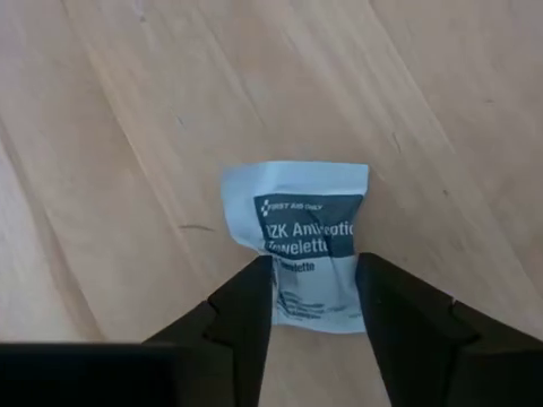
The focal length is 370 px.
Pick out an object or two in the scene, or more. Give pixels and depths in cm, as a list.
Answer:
- counter (85, 135): 13.3 cm
- packet (307, 245): 10.8 cm

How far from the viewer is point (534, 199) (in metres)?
0.093

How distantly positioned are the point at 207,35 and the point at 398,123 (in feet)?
0.222

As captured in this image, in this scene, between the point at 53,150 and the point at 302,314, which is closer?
the point at 302,314

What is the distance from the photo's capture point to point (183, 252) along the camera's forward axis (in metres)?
0.122

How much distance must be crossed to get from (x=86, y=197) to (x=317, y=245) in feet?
0.283

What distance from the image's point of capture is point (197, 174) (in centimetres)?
12.1

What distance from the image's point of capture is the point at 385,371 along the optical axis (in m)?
0.085

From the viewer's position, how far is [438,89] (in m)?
0.100

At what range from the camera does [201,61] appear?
0.120 metres

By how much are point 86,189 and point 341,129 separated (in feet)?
0.305

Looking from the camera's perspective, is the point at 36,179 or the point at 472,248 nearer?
the point at 472,248

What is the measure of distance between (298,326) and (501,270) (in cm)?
5.9

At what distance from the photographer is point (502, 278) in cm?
9.5

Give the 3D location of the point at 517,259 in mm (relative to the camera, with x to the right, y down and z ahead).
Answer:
(65, 15, 94)

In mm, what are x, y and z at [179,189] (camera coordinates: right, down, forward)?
(-31, -5, 123)

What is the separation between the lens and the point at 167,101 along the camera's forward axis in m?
0.124

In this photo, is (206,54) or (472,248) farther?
(206,54)
